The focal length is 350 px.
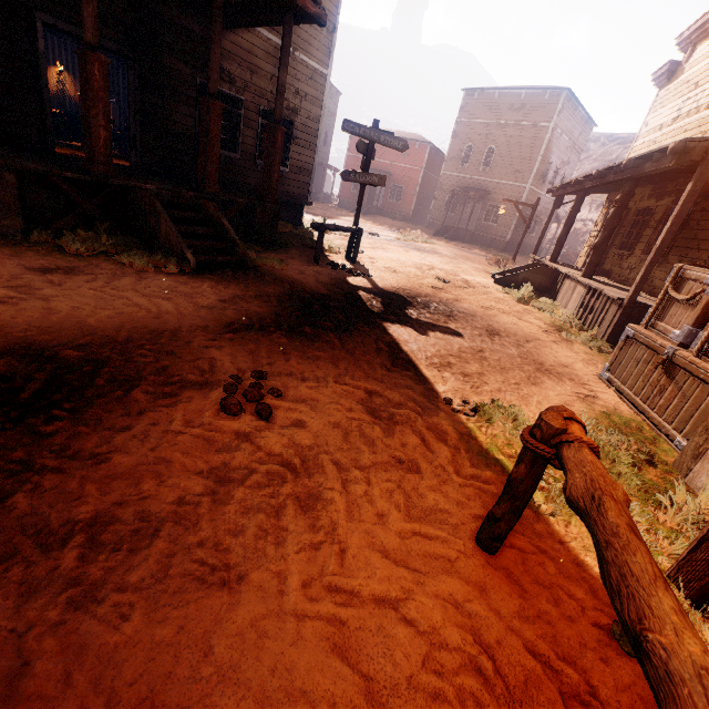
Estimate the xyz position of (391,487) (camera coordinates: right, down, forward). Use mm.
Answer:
(243, 874, 2322)

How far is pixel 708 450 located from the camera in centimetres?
311

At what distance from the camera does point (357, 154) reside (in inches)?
1351

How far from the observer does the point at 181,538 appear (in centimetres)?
172

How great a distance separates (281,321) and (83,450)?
9.06 feet

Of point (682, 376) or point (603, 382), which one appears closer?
point (682, 376)

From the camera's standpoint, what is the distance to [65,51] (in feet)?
49.5

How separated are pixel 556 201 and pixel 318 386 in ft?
53.8

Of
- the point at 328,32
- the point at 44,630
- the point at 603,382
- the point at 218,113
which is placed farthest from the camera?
the point at 328,32

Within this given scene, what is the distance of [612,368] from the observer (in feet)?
17.0

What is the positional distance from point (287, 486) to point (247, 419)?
0.69 m

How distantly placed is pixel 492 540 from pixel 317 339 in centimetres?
291

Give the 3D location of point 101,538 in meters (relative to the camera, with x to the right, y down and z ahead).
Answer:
(-1.17, 0.85, 1.63)

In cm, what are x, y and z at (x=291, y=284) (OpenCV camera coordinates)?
(-111, -125, 630)

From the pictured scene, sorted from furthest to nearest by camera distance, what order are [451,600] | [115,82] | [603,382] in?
[115,82] → [603,382] → [451,600]

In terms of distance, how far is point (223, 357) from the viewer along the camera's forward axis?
3.38 meters

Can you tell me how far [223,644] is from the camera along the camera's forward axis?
4.51ft

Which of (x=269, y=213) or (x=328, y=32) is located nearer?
(x=269, y=213)

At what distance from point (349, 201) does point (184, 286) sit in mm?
34239

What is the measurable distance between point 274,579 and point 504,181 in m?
32.4

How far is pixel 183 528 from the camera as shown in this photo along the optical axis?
177cm

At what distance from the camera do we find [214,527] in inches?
70.4

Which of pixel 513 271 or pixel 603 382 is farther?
pixel 513 271
